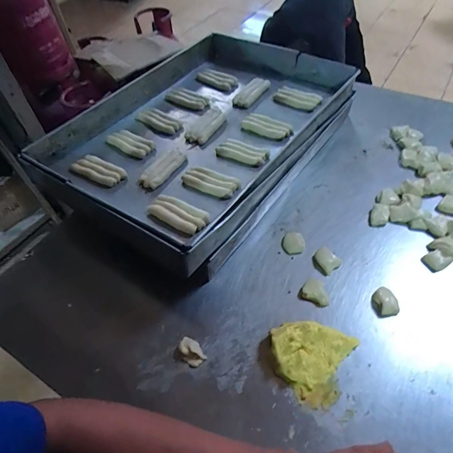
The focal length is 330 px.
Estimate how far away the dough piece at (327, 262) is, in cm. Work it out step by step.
Edges: (318, 249), (335, 269)
Physical span ≈ 4.5 cm
Span in pixels = √((335 − 318)² + (269 − 249)²) = 26 px
Distance from the camera = focal length × physical span / span in pixels = 330 × 4.5 / 26 = 57.1 cm
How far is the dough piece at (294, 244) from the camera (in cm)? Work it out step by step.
Edges: (281, 243), (305, 243)
Physical span ≈ 4.3 cm
Span in pixels = 305 − 281 = 24 px
Distance from the camera = focal length × physical span / span in pixels = 330 × 4.3 / 24 = 59.1 cm
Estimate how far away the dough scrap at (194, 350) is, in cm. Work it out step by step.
Edges: (183, 337), (199, 365)
Physical span ≈ 4.6 cm
Span in pixels = √((199 − 183)² + (365 − 337)²) = 32 px
Distance from the camera = focal length × physical span / span in pixels = 330 × 4.6 / 32 = 47.4 cm
